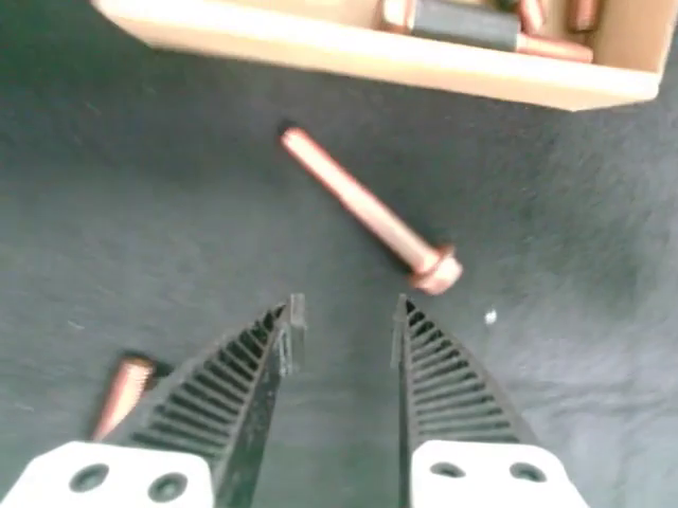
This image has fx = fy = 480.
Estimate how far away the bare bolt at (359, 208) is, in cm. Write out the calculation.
True size ≈ 7.4 cm
Edges: (287, 152), (453, 282)
Size in the image = sqrt((453 - 287)^2 + (282 - 152)^2) = 211 px
Distance = focal length * true size / size in the image = 480 * 7.4 / 211 = 16.8 cm
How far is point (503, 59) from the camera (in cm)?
12.7
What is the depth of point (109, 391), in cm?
17.4
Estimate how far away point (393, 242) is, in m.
0.167
